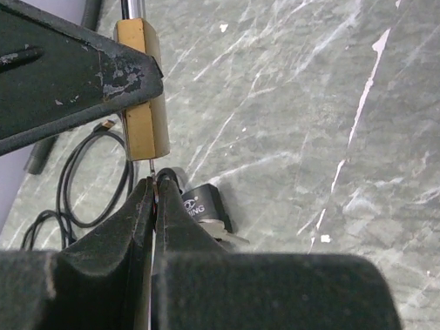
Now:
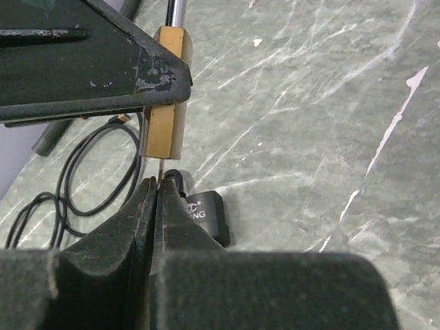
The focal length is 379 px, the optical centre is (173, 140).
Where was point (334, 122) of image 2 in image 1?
[310, 97]
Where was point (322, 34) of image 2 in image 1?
[285, 10]
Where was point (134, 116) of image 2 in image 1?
[117, 120]
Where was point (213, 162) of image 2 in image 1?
[203, 154]
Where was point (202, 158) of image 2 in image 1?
[191, 152]
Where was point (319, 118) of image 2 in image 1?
[296, 95]
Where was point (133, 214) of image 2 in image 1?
on the gripper
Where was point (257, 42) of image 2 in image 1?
[224, 27]
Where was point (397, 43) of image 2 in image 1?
[358, 9]
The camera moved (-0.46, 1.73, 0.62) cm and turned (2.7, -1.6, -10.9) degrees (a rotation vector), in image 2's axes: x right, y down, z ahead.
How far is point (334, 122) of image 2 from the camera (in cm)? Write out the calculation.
Same point in image 1: (310, 97)
Lens distortion: small
Corrected for the turn = (310, 97) rotated by (-2.7, 1.6, 10.9) degrees = (326, 142)
Parallax in y = 142 - 122 = 20 px
Pixels from centre = 142 - 140 = 2 px
Depth = (focal length * move down - pixels from centre * move ahead) / parallax = (379 * 1.73 - 2 * 0.62) / 20 = (655.67 - 1.24) / 20 = 654.43 / 20 = 32.7 cm
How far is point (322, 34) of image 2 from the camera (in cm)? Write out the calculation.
Same point in image 1: (285, 10)
Lens distortion: small
Corrected for the turn = (285, 10) rotated by (-2.7, 1.6, 10.9) degrees = (316, 53)
Parallax in y = 53 - 34 = 19 px
Pixels from centre = 53 - 140 = -87 px
Depth = (focal length * move down - pixels from centre * move ahead) / parallax = (379 * 1.73 - (-87) * 0.62) / 19 = (655.67 - (-53.94)) / 19 = 709.61 / 19 = 37.3 cm
